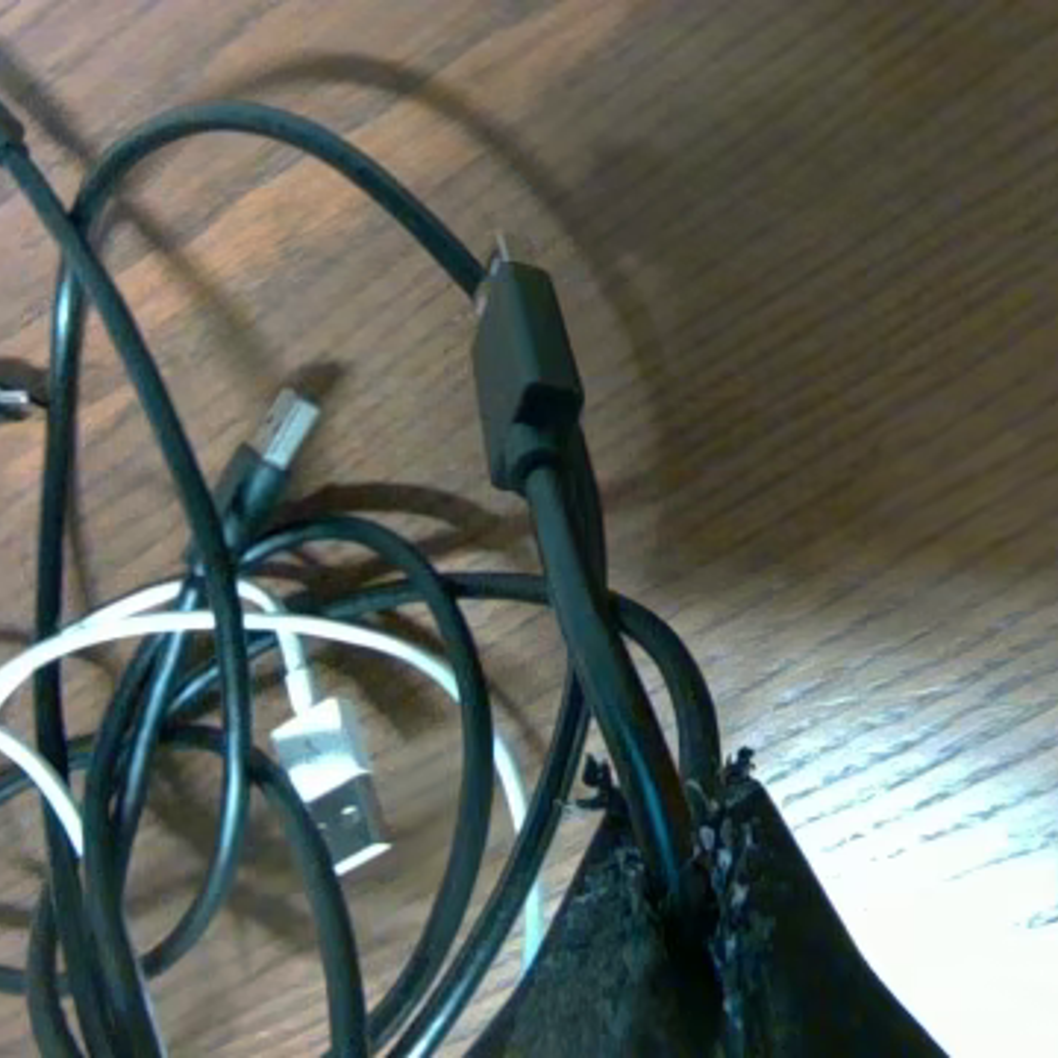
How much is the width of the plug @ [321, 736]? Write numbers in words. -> Fourteen millimetres.
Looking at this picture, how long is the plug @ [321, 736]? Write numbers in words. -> Twenty-nine millimetres.
